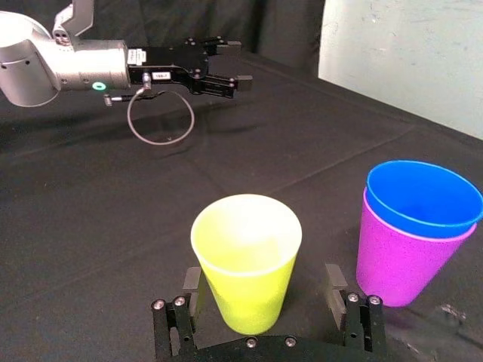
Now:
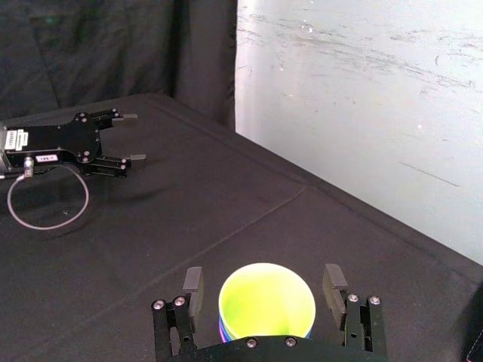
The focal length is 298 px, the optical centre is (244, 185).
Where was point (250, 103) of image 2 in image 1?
[333, 64]
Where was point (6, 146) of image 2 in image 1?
[128, 61]
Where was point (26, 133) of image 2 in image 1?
[144, 52]
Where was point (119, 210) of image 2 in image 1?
[219, 139]
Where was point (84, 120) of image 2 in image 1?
[192, 43]
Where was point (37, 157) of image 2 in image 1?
[153, 74]
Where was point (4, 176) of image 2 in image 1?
[121, 98]
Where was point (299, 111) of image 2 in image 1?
[391, 66]
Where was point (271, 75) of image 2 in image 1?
[360, 28]
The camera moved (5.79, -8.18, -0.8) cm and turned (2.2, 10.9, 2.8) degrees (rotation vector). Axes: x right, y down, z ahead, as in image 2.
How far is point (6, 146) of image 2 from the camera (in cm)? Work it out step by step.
In image 1: (128, 61)
Lens distortion: small
With the camera's turn undone = (128, 61) rotated by (-2.2, -10.9, -2.8) degrees = (53, 70)
Disparity in y = 70 - 146 = -76 px
Pixels from centre = 70 - 185 = -115 px
Depth = (focal length * move down - pixels from centre * move ahead) / disparity = (298 * (-8.18) - (-115) * (-0.8)) / (-76) = (-2437.64 - 92) / (-76) = -2529.64 / (-76) = 33.3 cm
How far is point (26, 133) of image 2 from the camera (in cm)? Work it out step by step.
In image 1: (144, 52)
Lens distortion: small
With the camera's turn undone = (144, 52) rotated by (-2.2, -10.9, -2.8) degrees = (71, 61)
Disparity in y = 61 - 133 = -72 px
Pixels from centre = 61 - 185 = -124 px
Depth = (focal length * move down - pixels from centre * move ahead) / disparity = (298 * (-8.18) - (-124) * (-0.8)) / (-72) = (-2437.64 - 99.2) / (-72) = -2536.84 / (-72) = 35.2 cm
